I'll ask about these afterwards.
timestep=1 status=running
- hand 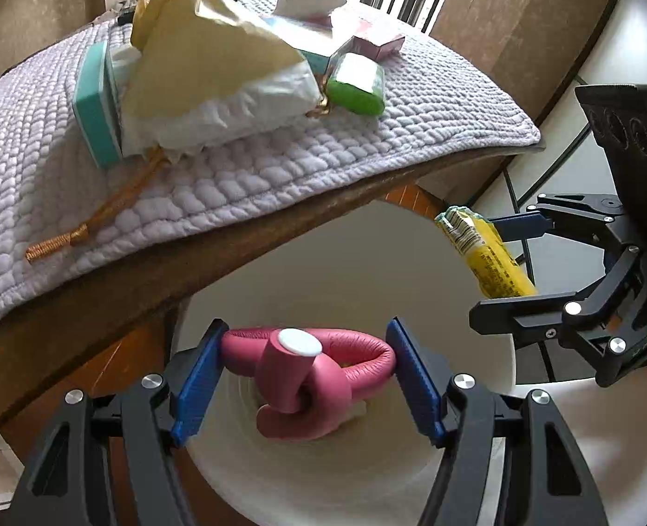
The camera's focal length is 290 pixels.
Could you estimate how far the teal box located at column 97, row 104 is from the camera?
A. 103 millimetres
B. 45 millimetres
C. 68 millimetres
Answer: C.
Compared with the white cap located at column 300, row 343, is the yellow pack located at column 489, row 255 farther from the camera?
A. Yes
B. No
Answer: A.
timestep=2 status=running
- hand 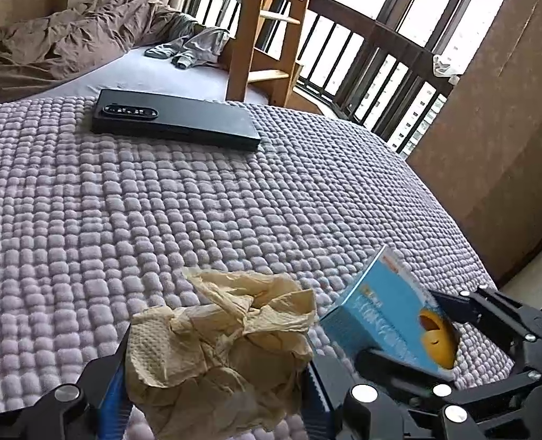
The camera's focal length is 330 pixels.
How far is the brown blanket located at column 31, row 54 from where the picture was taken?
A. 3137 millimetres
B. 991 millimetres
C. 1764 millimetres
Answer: B.
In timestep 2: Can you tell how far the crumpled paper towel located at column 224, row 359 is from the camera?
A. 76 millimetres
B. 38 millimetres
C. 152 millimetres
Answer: A.
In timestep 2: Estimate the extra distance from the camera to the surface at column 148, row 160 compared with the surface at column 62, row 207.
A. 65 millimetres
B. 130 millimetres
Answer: A.
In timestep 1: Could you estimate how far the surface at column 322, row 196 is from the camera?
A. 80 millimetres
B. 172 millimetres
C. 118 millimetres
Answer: C.
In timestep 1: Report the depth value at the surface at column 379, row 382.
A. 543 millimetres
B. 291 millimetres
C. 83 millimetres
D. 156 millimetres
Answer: C.
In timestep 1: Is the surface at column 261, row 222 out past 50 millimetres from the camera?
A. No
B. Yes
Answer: B.
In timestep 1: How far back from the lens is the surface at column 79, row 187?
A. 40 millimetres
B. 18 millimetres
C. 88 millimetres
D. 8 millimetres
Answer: C.
